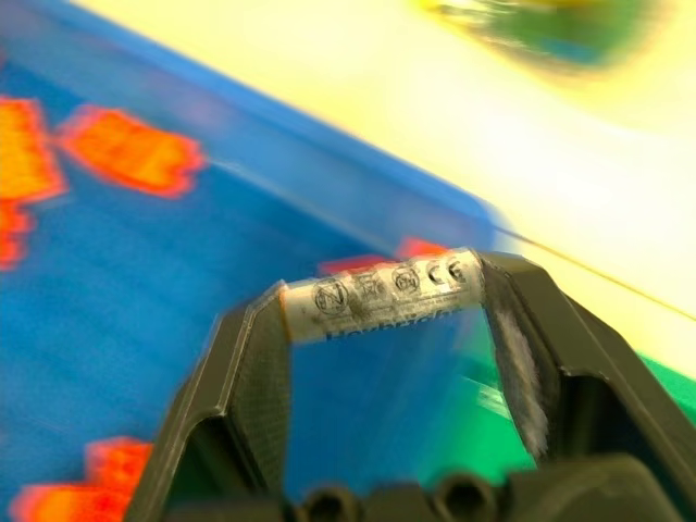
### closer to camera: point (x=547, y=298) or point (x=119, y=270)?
point (x=547, y=298)

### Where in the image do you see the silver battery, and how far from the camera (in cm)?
(x=375, y=297), 10 centimetres

